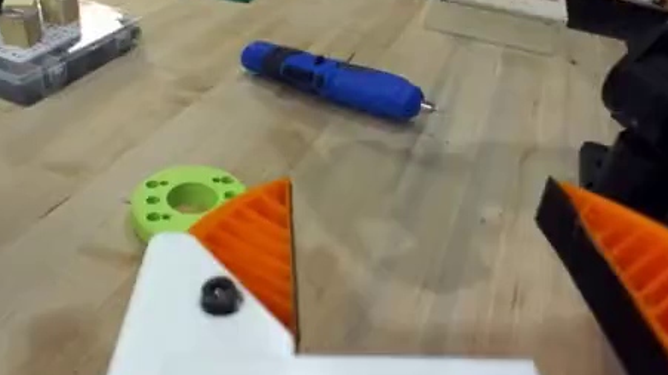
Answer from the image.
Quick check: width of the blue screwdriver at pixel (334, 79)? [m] 0.044 meters.
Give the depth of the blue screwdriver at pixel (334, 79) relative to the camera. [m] 0.564 meters.
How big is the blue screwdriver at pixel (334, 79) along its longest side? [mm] 221 millimeters.
